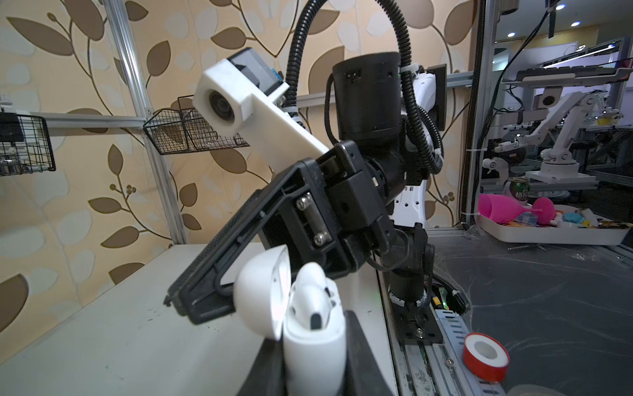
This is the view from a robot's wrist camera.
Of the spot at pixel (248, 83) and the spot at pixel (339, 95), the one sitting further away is the spot at pixel (339, 95).
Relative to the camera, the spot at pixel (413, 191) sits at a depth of 15.6 inches.
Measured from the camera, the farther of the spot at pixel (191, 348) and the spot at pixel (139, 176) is the spot at pixel (139, 176).
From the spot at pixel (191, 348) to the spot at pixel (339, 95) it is 17.8 inches.
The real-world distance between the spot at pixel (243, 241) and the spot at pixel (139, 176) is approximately 31.9 inches.
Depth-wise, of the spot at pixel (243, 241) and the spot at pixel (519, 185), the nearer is the spot at pixel (243, 241).
